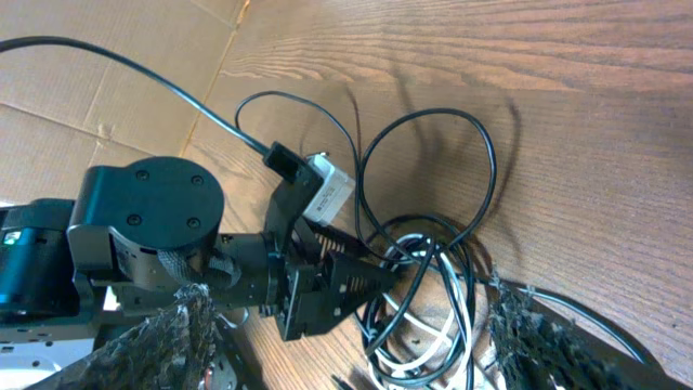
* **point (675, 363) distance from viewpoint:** 17.9 cm
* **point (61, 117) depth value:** 75.2 cm
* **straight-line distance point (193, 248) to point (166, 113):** 81.1 cm
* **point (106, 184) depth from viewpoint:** 17.7 cm
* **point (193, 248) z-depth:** 18.2 cm
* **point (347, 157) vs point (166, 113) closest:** point (347, 157)
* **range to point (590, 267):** 21.7 cm
